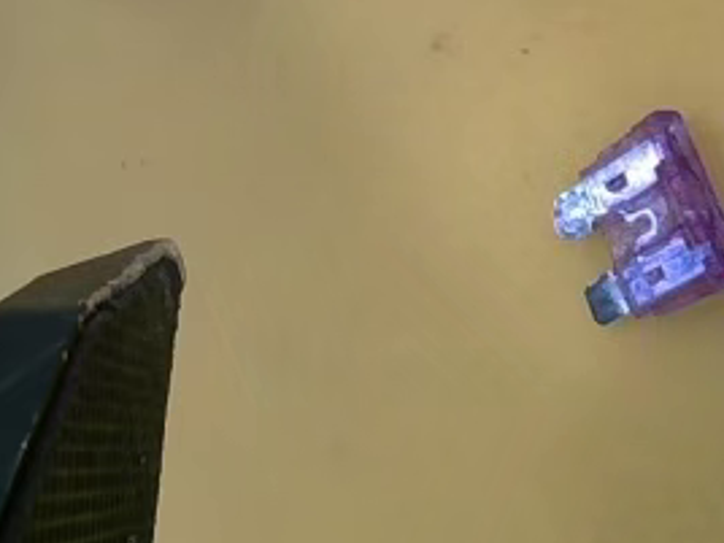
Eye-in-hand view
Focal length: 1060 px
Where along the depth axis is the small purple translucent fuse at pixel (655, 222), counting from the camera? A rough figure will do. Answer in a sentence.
It's about 105 mm away.
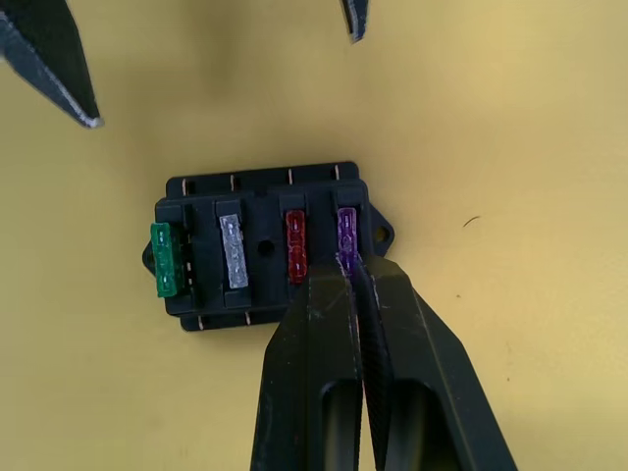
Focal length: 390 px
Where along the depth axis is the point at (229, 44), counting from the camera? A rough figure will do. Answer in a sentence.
It's about 137 mm away.
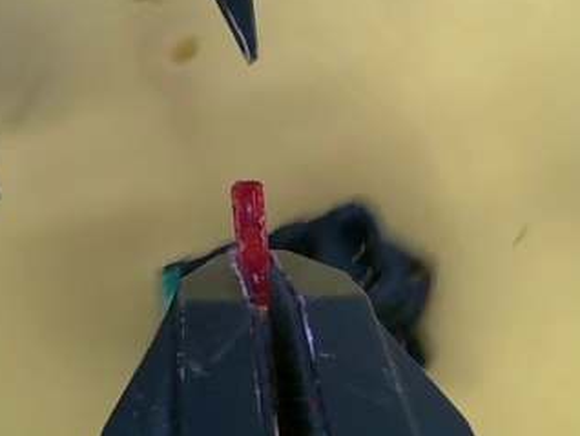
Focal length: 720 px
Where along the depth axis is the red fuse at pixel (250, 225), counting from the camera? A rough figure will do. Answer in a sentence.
It's about 97 mm away.
